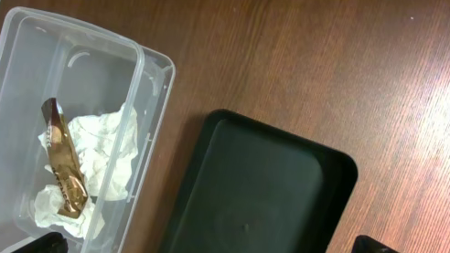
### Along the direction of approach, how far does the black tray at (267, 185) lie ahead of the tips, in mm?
254 millimeters

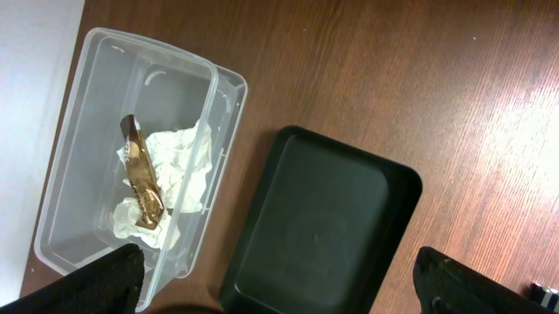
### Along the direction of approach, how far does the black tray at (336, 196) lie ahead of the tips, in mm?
255 millimeters

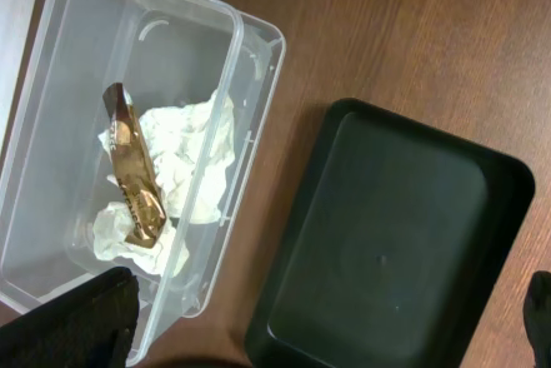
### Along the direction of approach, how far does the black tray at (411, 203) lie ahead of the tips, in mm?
254 millimeters

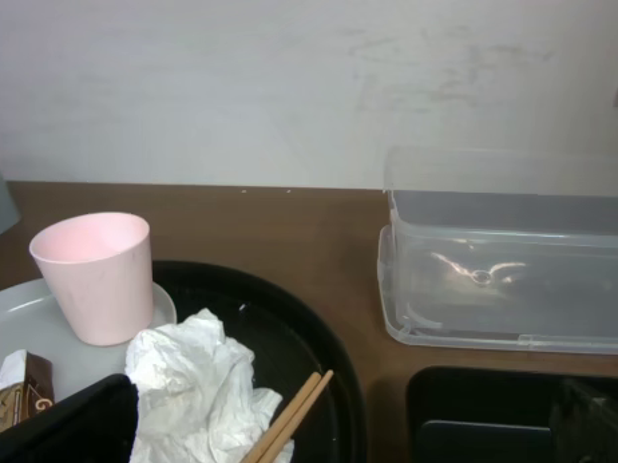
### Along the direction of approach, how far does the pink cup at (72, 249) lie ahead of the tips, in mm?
225 millimeters

